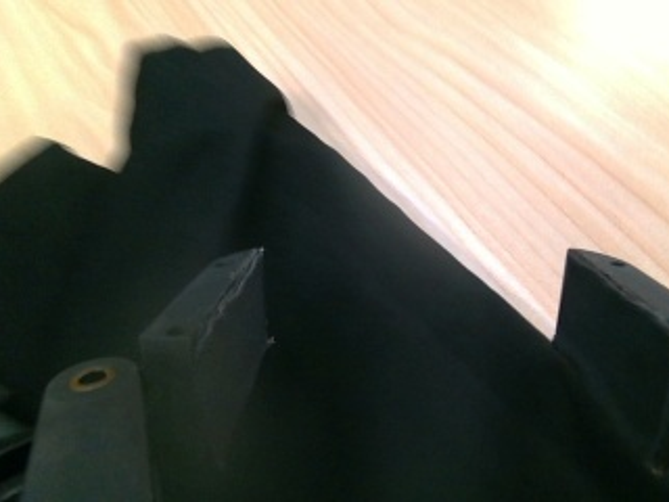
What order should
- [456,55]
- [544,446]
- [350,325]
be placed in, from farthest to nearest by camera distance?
[456,55], [350,325], [544,446]

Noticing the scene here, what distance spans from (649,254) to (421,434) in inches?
3.89

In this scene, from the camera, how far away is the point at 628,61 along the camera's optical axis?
7.19 inches

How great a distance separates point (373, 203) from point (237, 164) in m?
0.056

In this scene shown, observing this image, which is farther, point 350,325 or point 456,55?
point 456,55

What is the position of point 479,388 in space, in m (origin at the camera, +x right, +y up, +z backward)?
(0.039, -0.037, -0.119)

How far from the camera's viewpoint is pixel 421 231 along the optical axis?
0.161 m

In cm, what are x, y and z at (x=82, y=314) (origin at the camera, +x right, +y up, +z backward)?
(-8.9, -2.3, -17.0)

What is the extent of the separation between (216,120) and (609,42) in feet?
0.571

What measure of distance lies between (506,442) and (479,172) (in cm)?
9.9

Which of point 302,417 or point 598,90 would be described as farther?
point 598,90

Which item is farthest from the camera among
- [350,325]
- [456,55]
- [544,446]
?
[456,55]

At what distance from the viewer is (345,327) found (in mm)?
145

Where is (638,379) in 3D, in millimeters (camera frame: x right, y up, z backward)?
(52, -22, -72)

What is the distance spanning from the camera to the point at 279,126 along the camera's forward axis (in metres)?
0.190

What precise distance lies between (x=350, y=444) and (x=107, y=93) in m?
0.197

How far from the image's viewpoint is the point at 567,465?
0.327 feet

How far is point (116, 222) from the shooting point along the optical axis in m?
0.184

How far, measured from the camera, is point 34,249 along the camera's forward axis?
0.607 feet

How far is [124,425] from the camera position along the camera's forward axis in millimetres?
58

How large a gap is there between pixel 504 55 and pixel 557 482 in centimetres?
17.2

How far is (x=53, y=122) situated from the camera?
21.9cm

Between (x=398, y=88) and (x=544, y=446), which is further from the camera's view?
(x=398, y=88)
